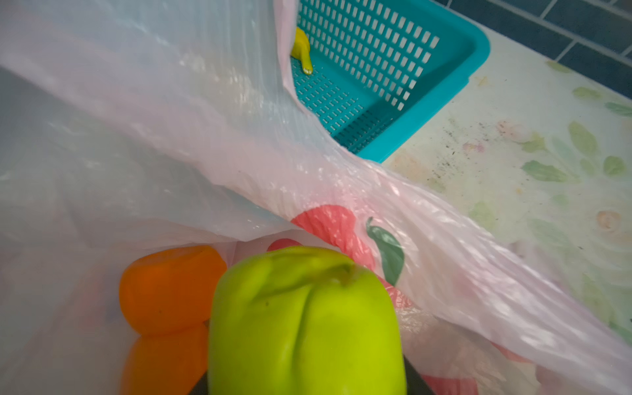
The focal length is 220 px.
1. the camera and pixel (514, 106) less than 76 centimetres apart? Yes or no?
Yes
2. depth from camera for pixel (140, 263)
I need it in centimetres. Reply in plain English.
In this image, the depth of pixel (140, 263) is roughly 16.1 centimetres.
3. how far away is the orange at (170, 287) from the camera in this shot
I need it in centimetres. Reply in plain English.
From the lens, the orange at (170, 287) is about 15.4 centimetres away.
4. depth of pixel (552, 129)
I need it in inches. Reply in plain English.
Pixel (552, 129) is at a depth of 11.8 inches.
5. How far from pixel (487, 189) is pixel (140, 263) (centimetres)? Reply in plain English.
The estimated distance from pixel (487, 189) to pixel (140, 263) is 36.0 centimetres.
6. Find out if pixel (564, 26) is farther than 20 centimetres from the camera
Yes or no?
Yes
